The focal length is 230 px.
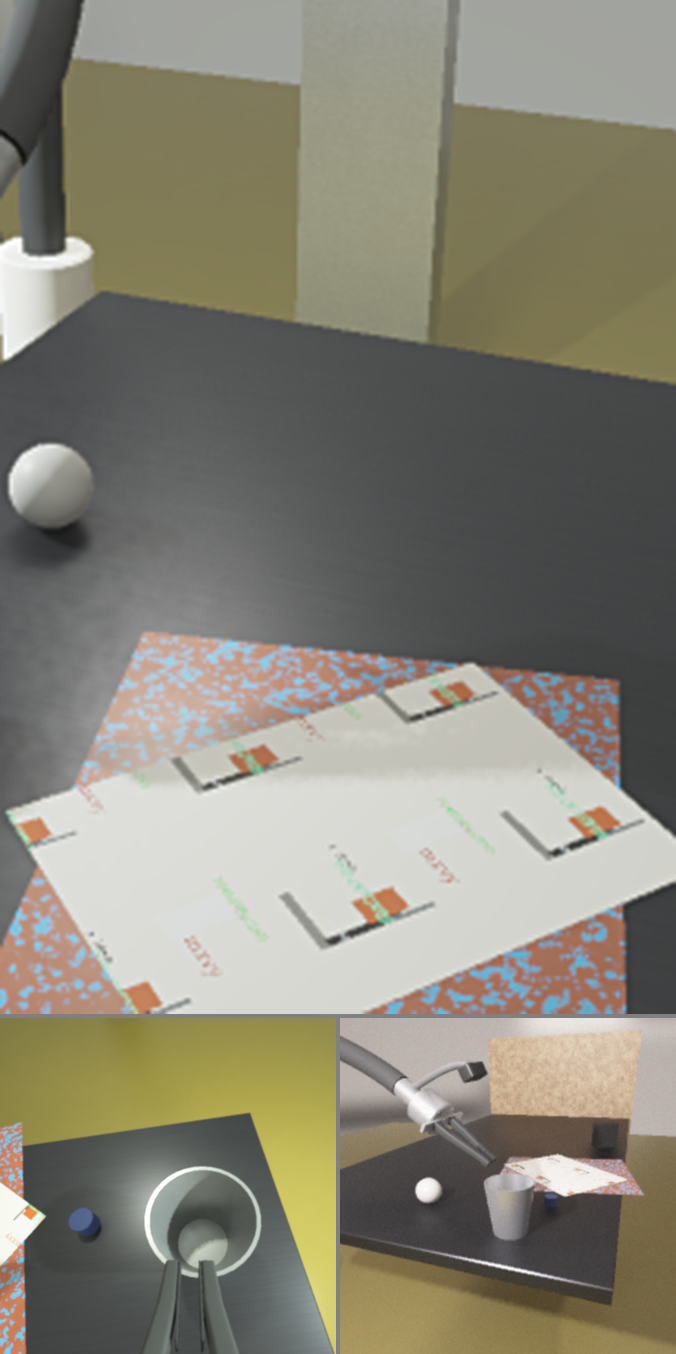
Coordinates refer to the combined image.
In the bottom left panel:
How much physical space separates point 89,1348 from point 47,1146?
0.279 meters

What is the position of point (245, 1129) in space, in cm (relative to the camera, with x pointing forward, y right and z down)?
(32.7, 11.7, -8.5)

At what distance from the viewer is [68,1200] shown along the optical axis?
0.316 meters

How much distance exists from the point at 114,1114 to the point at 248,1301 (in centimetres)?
143.4

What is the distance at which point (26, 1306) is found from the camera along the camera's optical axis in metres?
0.263

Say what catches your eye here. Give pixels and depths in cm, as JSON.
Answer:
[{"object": "cylinder", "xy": [84, 1222], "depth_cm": 27.3}, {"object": "cup", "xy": [203, 1220], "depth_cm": 27.1}]

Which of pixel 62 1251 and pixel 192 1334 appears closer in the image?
pixel 192 1334

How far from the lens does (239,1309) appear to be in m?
0.228

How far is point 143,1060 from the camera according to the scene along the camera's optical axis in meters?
1.685

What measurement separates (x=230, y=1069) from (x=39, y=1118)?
4.300ft

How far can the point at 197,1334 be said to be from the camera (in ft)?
0.737

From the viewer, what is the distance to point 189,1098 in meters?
1.457

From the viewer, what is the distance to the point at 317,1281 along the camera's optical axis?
2.928 feet

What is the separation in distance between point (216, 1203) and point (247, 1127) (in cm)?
15.8

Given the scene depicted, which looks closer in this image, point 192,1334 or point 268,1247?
point 192,1334

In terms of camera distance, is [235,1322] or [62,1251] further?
[62,1251]

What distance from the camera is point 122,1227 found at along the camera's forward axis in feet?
0.942

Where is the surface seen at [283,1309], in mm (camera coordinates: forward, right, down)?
(221, 119, 127)
